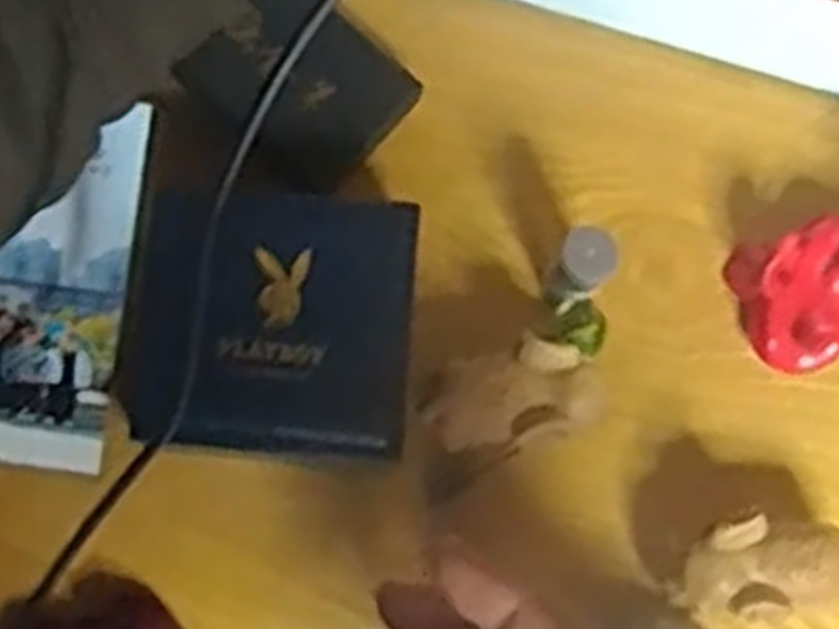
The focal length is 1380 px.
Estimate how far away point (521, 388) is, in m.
0.59
